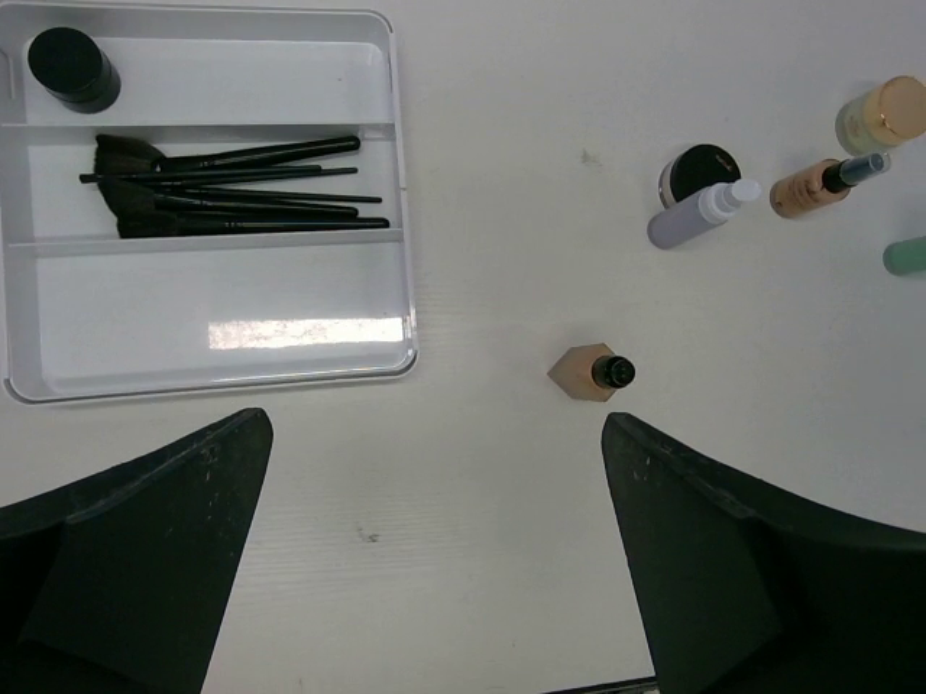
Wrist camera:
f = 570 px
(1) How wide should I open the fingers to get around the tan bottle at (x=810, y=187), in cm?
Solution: around 3.6 cm
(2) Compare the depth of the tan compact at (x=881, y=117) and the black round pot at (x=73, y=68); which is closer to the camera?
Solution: the black round pot
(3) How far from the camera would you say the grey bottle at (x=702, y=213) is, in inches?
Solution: around 16.2 in
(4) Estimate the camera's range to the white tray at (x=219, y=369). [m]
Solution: around 0.415 m
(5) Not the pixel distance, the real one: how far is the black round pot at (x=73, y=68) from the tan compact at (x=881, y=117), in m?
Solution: around 0.633 m
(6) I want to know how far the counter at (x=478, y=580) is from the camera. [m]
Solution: around 0.446 m
